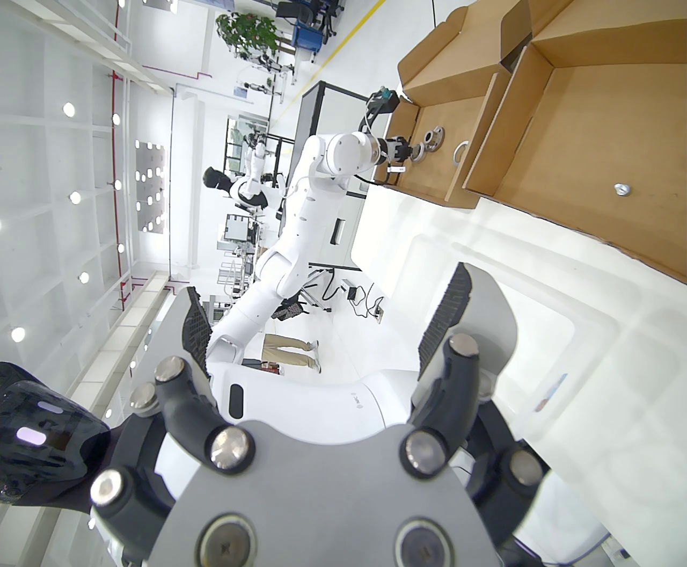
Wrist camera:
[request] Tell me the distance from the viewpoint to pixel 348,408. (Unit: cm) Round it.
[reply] Maybe 47 cm.
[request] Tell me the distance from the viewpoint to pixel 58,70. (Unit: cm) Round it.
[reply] Maybe 306 cm.
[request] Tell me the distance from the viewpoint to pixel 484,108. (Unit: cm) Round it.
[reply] Maybe 39 cm.
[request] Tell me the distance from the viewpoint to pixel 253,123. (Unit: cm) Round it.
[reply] Maybe 499 cm.
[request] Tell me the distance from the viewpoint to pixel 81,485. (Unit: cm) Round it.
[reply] Maybe 35 cm.
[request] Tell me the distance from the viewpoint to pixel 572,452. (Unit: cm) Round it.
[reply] Maybe 29 cm.
